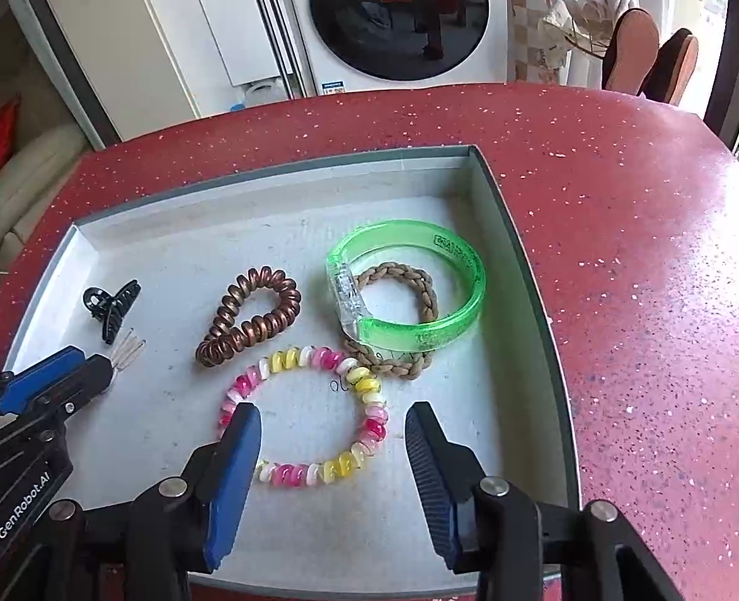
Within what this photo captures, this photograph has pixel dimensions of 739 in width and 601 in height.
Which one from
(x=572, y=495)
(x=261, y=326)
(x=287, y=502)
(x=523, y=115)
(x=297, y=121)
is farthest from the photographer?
(x=297, y=121)

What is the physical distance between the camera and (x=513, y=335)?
16.4 centimetres

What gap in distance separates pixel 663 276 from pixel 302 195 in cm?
23.0

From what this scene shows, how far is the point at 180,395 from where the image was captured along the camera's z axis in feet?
0.57

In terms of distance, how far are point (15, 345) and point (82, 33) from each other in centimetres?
93.3

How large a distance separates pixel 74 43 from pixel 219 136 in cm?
80.6

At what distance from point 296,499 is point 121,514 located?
0.09m

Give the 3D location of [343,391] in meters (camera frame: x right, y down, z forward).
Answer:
(-0.011, 0.040, 0.165)

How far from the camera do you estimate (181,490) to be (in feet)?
0.23

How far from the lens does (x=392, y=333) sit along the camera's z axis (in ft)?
0.51

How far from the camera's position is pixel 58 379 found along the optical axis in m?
0.14

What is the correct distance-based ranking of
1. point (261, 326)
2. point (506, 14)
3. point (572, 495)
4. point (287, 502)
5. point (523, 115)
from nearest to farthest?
1. point (572, 495)
2. point (287, 502)
3. point (261, 326)
4. point (523, 115)
5. point (506, 14)

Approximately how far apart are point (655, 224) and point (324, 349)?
0.23 m

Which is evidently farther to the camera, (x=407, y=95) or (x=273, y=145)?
(x=407, y=95)

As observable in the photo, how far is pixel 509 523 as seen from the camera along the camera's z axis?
0.07 metres

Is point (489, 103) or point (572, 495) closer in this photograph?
point (572, 495)

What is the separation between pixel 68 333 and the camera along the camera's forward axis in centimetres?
21.0

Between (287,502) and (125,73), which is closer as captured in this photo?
(287,502)

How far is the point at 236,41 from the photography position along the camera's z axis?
945mm

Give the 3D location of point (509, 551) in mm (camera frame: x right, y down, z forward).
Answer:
(27, 45, 57)

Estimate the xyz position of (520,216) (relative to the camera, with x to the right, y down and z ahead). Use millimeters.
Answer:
(93, -51, 221)

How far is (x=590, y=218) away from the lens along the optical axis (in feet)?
0.70

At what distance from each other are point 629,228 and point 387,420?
0.640ft
